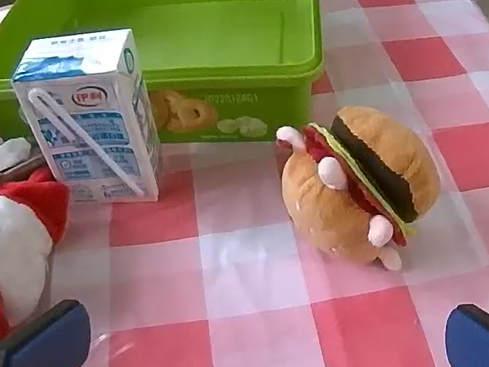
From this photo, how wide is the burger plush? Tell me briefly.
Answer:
0.072 m wide.
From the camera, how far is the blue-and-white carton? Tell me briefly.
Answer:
Around 0.265 m.
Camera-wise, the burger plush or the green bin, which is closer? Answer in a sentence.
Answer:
It's the burger plush.
